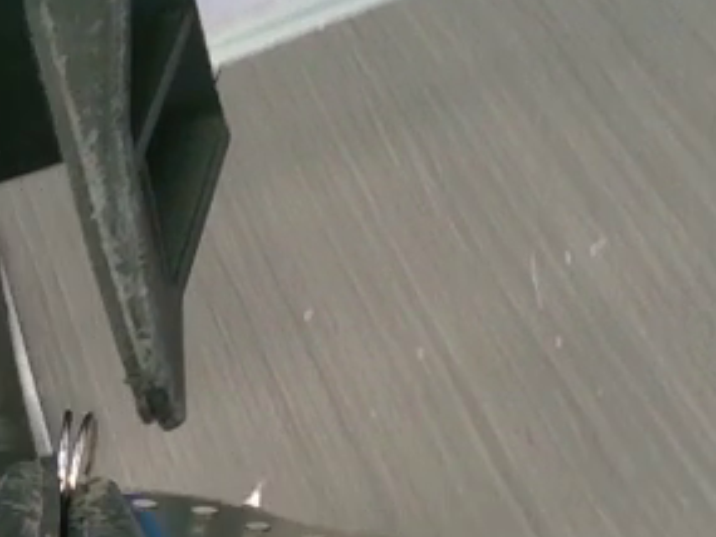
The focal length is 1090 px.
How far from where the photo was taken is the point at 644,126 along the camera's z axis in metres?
0.72

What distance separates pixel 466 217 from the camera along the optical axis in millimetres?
690

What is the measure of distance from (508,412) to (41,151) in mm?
446

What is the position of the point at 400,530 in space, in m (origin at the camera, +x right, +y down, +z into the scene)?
(0.021, 0.137, 0.580)

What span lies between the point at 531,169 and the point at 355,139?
10.9 centimetres

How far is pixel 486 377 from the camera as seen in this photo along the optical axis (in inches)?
24.71

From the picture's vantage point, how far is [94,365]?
64.7 centimetres

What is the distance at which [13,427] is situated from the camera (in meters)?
0.15

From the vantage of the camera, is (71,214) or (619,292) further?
(71,214)

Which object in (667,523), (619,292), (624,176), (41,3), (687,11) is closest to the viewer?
(41,3)

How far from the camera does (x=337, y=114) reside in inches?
29.26

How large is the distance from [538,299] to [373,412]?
115 mm

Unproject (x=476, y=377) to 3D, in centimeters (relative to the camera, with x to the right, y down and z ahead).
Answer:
(6.1, 6.1, 62.8)

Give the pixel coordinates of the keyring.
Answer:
(69, 435)

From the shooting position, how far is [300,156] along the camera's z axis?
28.58 inches

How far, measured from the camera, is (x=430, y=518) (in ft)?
1.91

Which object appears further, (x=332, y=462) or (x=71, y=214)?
(x=71, y=214)

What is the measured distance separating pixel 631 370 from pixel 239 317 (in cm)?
21.6
